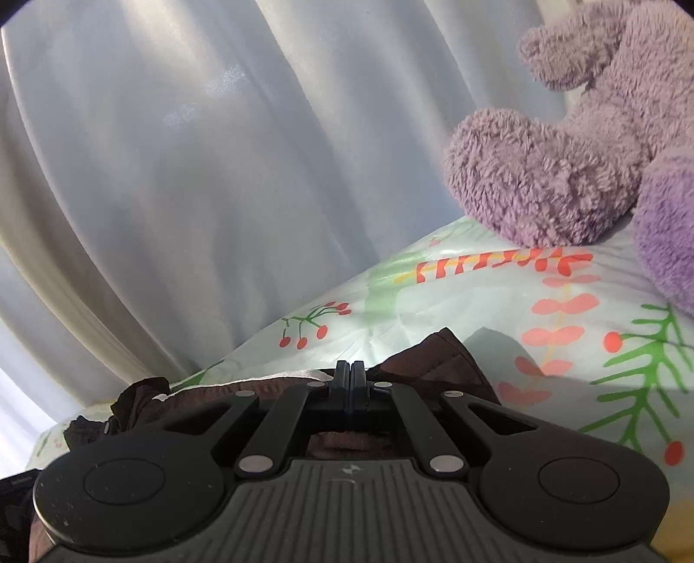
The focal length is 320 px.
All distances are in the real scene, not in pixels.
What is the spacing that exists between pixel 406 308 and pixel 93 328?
0.46 meters

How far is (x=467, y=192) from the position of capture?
18.2 cm

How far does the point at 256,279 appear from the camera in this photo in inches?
15.67

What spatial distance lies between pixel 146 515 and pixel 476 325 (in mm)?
167

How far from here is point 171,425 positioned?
2.53 inches

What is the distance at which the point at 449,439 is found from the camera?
6.2cm

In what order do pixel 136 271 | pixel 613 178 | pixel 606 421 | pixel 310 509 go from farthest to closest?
pixel 136 271
pixel 613 178
pixel 606 421
pixel 310 509

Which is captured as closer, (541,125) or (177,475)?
(177,475)

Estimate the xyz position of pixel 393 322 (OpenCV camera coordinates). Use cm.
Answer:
(2.6, 2.2, 20.5)

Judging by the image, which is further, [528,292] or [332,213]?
[332,213]

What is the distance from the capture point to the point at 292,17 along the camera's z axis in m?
0.23

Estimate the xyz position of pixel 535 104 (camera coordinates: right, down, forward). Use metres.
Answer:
(0.236, -0.237, 0.313)

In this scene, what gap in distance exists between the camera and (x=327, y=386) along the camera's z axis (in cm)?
10.1

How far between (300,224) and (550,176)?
279 millimetres

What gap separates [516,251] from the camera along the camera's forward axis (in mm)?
185

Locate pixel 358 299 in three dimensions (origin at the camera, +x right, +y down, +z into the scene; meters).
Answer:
(0.004, 0.009, 0.248)

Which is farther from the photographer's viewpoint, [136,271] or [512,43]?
[136,271]

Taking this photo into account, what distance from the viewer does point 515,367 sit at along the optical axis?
132mm

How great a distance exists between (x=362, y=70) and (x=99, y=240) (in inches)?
15.15

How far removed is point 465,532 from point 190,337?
1.533ft

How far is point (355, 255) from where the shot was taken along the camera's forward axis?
397 mm

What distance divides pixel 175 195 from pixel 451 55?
35.5 centimetres

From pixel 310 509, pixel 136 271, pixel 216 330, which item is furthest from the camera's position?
pixel 216 330
